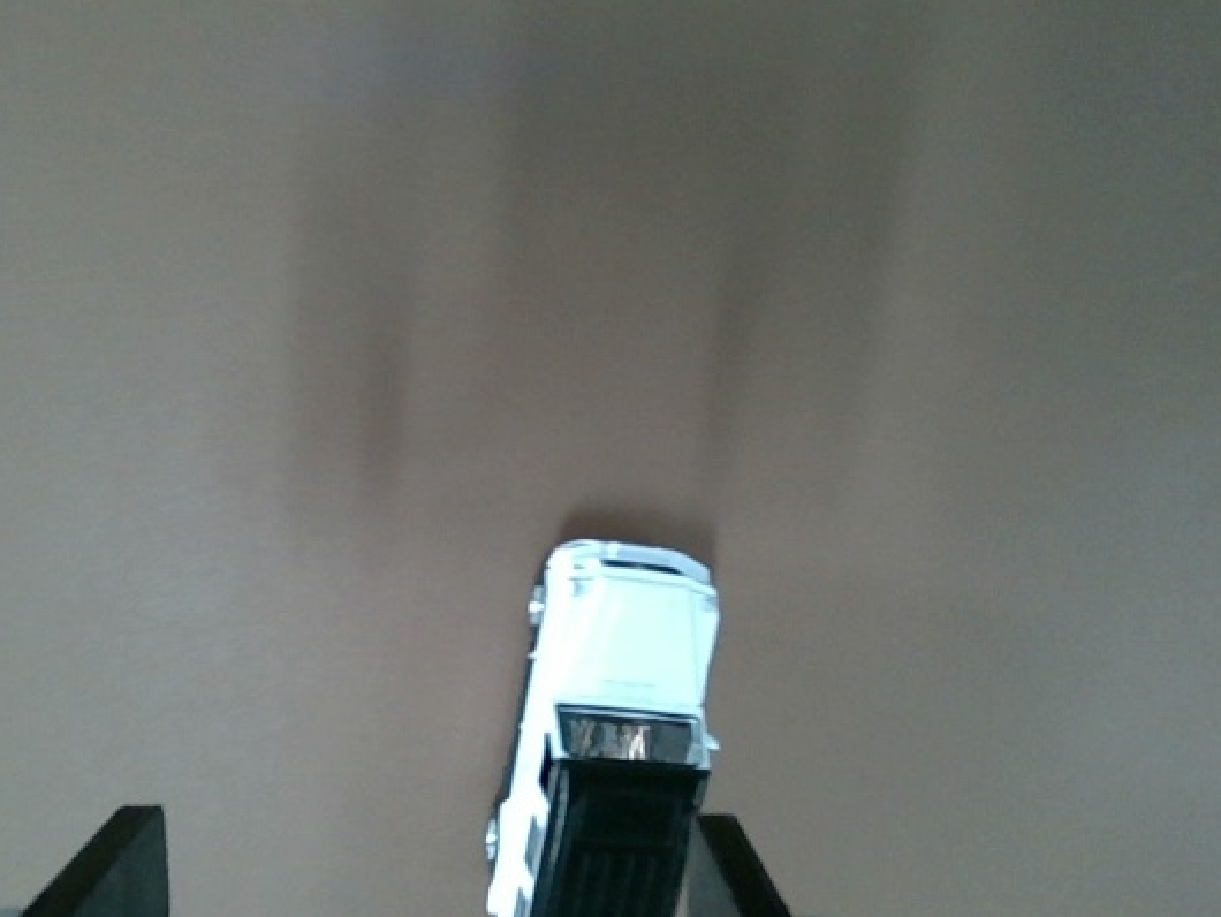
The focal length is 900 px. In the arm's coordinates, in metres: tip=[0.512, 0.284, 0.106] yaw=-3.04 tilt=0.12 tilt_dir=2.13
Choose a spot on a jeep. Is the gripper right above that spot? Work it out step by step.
Jeep: at (600, 763)
Going straight down, the gripper lands at: (434, 614)
Gap right in the picture: about 0.043 m
Gap up in the picture: about -0.028 m
Picture right, in the arm's axes = (cos(yaw), sin(yaw)) = (cos(-3.04), sin(-3.04)) = (-0.995, -0.101)
Picture up, in the arm's axes = (-sin(yaw), cos(yaw)) = (0.101, -0.995)
Move = gap right * picture right + gap up * picture up = 0.043 * (-0.995, -0.101) + (-0.028) * (0.101, -0.995) = (-0.046, 0.024) m
New position = tip + move = (0.512, 0.284) + (-0.046, 0.024) = (0.466, 0.308) m
Distance to move = sqrt((-0.046)^2 + 0.024^2) = 0.052 m
Lined up (within 0.02 m)? 0.052 >= 0.02, so no
